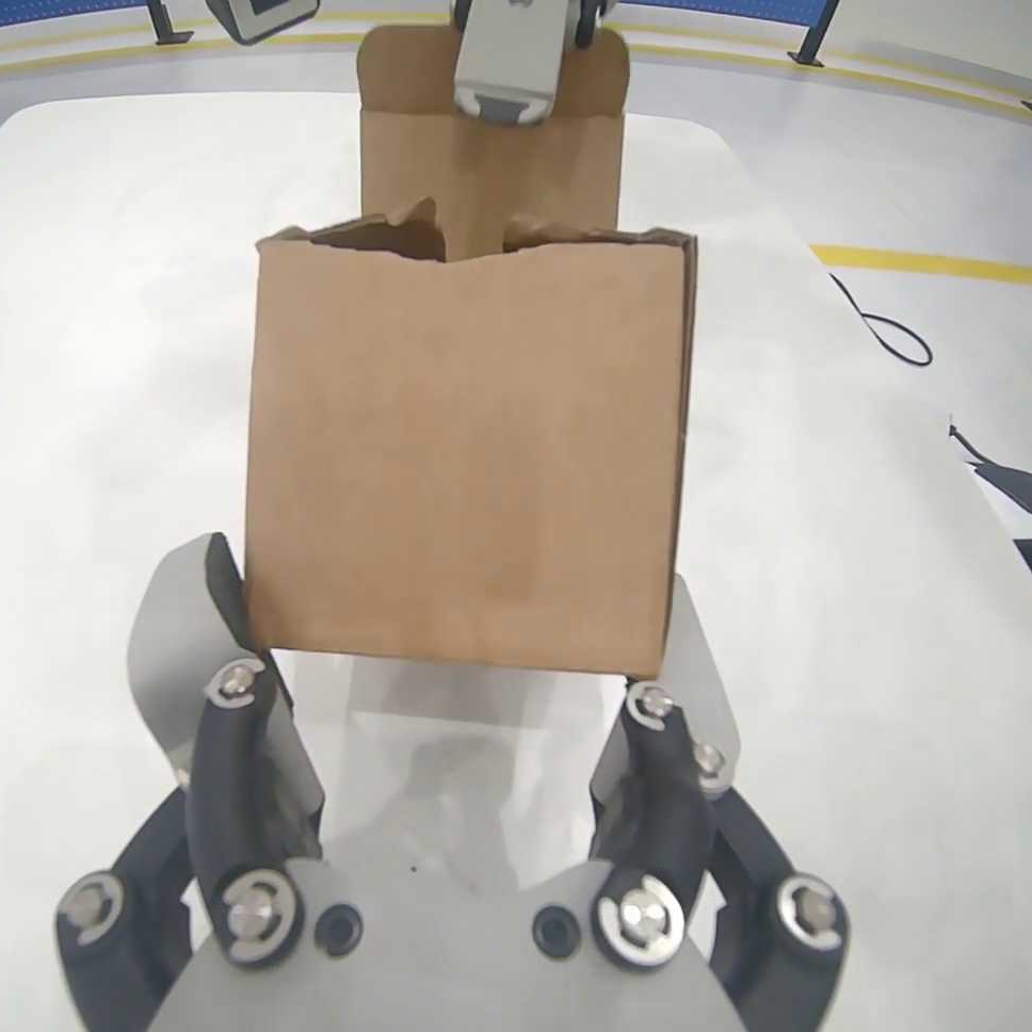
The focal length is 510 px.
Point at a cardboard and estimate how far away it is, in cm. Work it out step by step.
Position in the image: (468, 444)
Opposite edges: (252, 412), (682, 445)
Size in pixels = √((682 − 252)² + (445 − 412)²) = 431 px
Real size ≈ 8.3 cm
Distance = focal length × real size / size in pixels = 510 × 8.3 / 431 = 9.8 cm
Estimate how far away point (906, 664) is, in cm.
19.4
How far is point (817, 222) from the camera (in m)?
1.486
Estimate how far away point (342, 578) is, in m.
0.101
